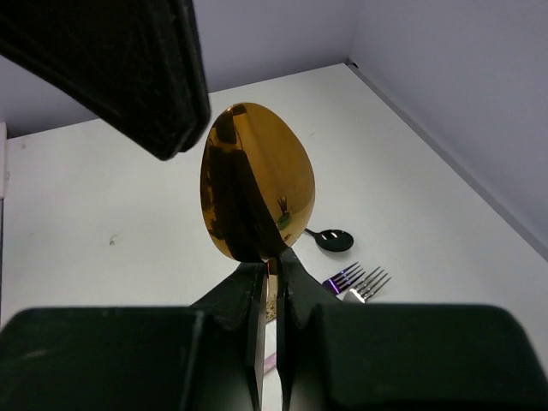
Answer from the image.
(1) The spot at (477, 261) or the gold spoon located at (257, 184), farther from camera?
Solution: The spot at (477, 261)
